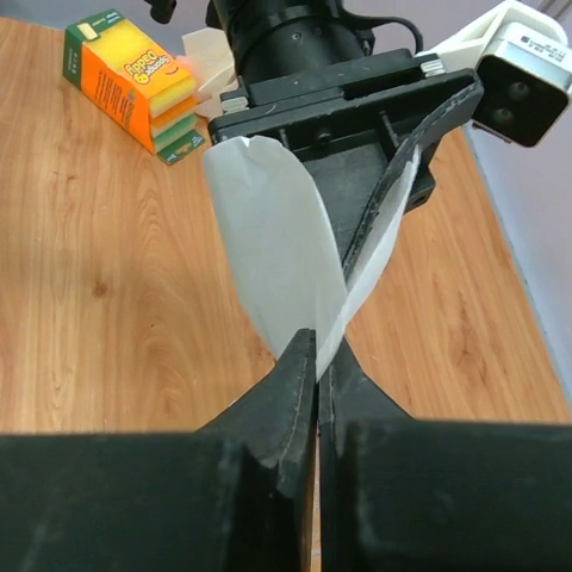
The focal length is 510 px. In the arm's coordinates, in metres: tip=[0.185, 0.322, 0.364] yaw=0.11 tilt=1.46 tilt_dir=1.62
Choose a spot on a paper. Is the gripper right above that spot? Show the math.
Paper: at (296, 297)
Spot straight below the gripper: (117, 510)
Offset right in the image: about 0.000 m
Offset up in the image: about 0.016 m
Image right, in the arm's axes = (cos(yaw), sin(yaw)) = (cos(0.11), sin(0.11)) = (0.994, 0.110)
Image up, in the arm's axes = (-sin(yaw), cos(yaw)) = (-0.110, 0.994)
Move = offset right * image right + offset up * image up = 0.000 * (0.994, 0.110) + 0.016 * (-0.110, 0.994) = (-0.002, 0.016) m
New position = tip + move = (0.185, 0.322) + (-0.002, 0.016) = (0.183, 0.338) m
Length of the move = sqrt((-0.002)^2 + 0.016^2) = 0.016 m
Lined up (within 0.02 m)? 0.016 < 0.02, so yes
